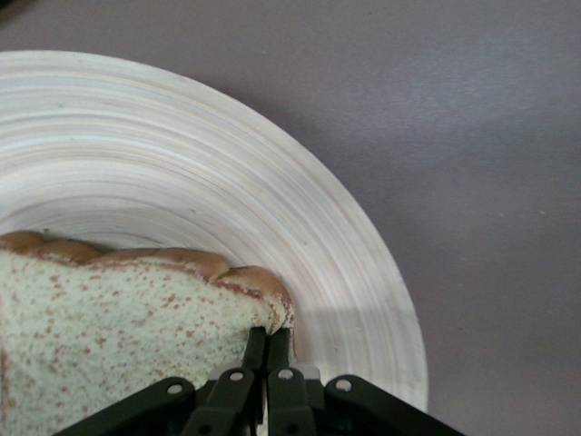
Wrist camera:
Relative to the camera, the plate seen at <182, 163> sits at a depth of 14.1 cm.
Seen from the camera, the bread seen at <109, 336> lies at a depth of 15.3 cm.
The range from the camera to point <297, 123> is 17.4 cm.
When point <144, 133> and point <166, 381> are compared by camera distance, the farther is point <144, 133>.
The image puts point <354, 51> at a depth of 16.9 cm.
The direct distance between the plate seen at <182, 163> and the bread seen at <109, 336> works out to 8.3 cm.
